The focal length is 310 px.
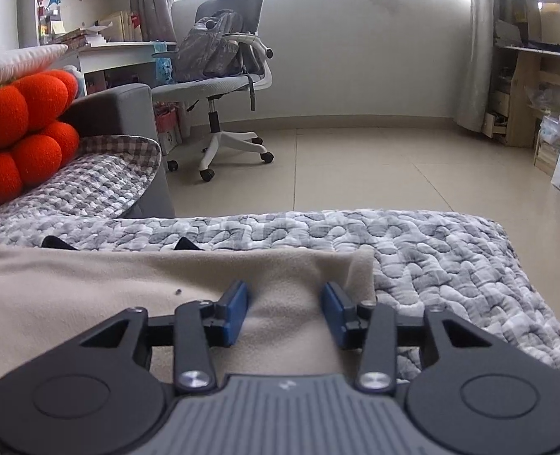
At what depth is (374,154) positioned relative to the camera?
1.564 meters

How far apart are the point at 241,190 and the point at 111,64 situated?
888mm

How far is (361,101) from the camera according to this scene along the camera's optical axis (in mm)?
1960

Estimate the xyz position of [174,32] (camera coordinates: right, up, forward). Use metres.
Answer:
(-0.712, 1.284, 1.659)

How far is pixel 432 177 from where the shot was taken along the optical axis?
1.289 metres

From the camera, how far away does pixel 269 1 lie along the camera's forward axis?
1.651m

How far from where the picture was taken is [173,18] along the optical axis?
5.479ft

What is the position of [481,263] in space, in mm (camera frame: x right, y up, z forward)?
(152, -28, 195)

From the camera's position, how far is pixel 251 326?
12.0 centimetres

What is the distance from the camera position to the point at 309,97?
1.981 metres

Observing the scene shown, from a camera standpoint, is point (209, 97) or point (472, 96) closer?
point (209, 97)

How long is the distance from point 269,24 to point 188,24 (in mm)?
557

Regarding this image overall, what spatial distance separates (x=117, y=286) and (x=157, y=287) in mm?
26

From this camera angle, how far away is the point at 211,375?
0.196 feet

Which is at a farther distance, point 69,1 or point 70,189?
point 69,1

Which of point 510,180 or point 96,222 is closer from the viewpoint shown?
point 96,222

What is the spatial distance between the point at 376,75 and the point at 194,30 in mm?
1238
